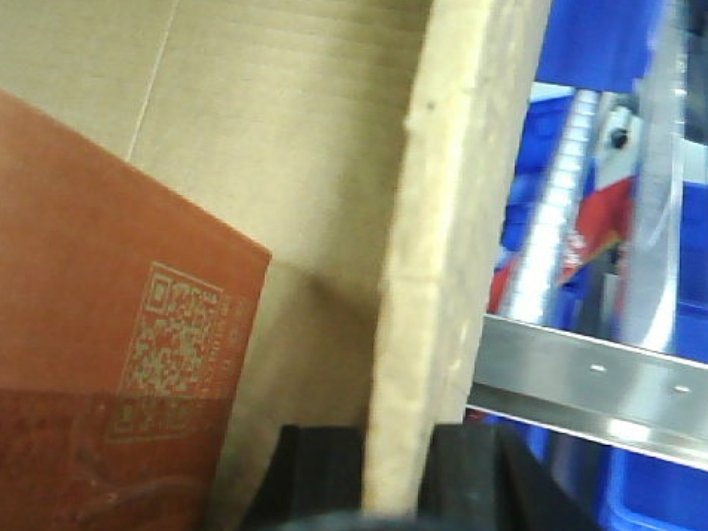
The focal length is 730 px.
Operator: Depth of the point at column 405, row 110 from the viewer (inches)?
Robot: 11.7
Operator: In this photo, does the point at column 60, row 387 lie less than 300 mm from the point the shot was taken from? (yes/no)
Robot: Yes
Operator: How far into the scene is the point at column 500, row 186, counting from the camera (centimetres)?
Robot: 16.0
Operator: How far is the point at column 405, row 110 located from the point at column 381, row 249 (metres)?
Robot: 0.059
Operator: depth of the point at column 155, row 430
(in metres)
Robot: 0.203
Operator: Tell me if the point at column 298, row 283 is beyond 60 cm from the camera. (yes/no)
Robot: No
